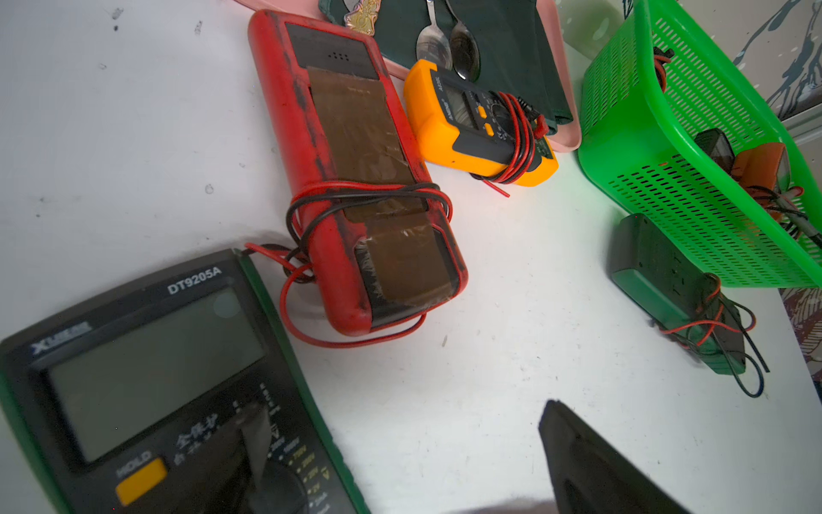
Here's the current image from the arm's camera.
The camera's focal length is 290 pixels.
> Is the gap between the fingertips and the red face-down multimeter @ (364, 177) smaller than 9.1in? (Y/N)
Y
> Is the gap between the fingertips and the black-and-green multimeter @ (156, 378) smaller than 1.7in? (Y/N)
N
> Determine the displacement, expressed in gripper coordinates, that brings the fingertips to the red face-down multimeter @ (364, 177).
left 0.9in, up 2.0in and forward 3.9in
